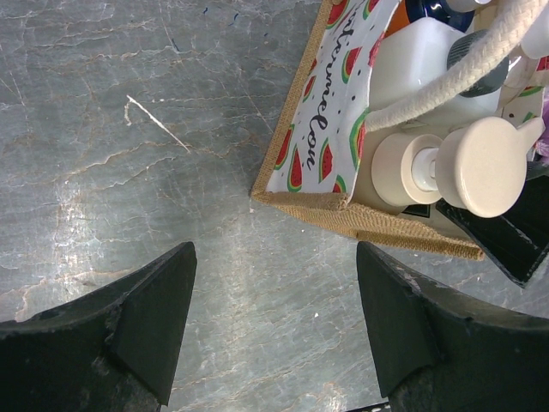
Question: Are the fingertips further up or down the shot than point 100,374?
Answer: Up.

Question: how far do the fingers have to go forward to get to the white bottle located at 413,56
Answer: 10.8 centimeters.

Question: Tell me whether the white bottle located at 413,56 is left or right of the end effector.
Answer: Right.

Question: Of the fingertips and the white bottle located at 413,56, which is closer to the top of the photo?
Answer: The white bottle located at 413,56.

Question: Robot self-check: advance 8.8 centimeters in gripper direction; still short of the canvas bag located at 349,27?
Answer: Yes.

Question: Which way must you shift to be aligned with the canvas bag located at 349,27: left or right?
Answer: Right.

